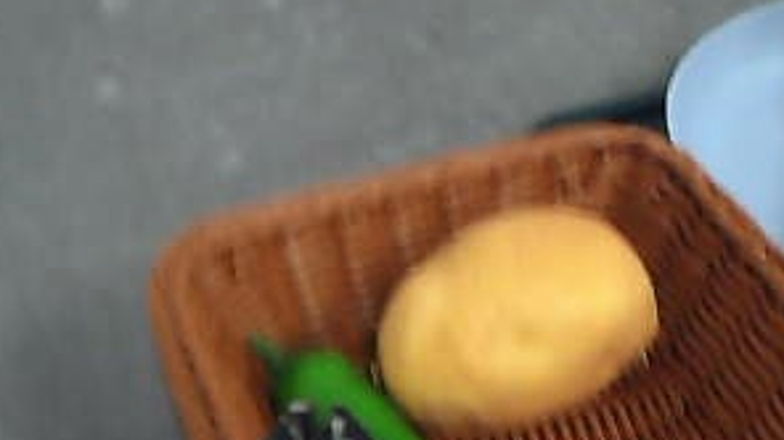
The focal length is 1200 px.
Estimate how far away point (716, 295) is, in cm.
39.1
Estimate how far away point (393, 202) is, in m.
0.408
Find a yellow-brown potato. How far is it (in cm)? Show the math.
Pixel: (525, 316)
Opposite edges: (386, 383), (638, 257)
Size in the image = sqrt((638 - 386)^2 + (383 - 257)^2) = 282 px
Real size ≈ 8.9 cm
Depth = focal length * real size / size in the image = 1200 * 8.9 / 282 = 37.9 cm
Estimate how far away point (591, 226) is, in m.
0.385
